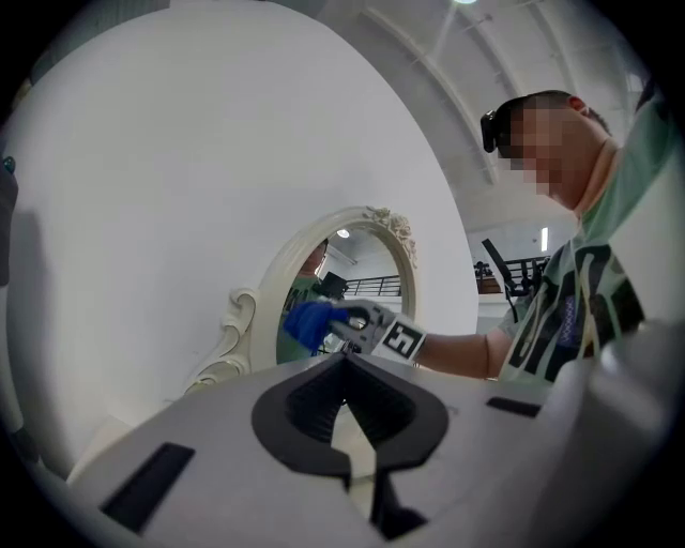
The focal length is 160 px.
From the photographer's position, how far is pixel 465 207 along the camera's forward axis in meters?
4.01

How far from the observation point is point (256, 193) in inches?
11.58

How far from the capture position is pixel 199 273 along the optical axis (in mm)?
231

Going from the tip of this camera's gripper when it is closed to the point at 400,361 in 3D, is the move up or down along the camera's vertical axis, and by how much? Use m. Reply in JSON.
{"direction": "down", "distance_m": 0.084}

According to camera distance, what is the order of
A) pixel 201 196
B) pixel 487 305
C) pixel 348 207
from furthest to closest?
1. pixel 487 305
2. pixel 348 207
3. pixel 201 196

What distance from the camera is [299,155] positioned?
1.178ft

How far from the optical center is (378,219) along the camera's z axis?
47.4 cm

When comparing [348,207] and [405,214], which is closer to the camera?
[348,207]

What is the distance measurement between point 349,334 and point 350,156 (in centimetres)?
53.4

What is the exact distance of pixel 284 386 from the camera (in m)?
0.06

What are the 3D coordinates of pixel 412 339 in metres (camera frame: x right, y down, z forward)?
(0.114, 0.107, 0.241)

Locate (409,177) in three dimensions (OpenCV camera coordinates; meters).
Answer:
(0.338, -0.494, 0.715)

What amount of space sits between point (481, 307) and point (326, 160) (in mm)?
4604

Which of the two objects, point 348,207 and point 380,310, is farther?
point 348,207

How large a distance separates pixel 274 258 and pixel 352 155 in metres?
0.44

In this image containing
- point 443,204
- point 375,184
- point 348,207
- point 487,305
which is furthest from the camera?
point 487,305

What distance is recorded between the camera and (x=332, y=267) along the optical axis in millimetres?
427

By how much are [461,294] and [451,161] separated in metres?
4.87

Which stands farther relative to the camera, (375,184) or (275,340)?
(375,184)

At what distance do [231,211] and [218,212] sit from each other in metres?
0.03

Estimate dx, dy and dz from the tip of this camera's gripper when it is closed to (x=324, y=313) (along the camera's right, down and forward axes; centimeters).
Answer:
(-4.4, 2.6, 21.0)

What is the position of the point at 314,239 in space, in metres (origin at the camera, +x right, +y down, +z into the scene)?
(-0.063, -0.077, 0.347)

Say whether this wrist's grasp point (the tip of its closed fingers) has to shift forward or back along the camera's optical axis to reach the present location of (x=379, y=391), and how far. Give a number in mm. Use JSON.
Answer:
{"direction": "back", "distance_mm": 38}

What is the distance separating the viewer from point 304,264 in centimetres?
37.1

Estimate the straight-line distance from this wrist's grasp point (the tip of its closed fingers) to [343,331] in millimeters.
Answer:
209

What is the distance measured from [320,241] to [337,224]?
0.07 metres

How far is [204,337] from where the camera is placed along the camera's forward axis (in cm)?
22.3
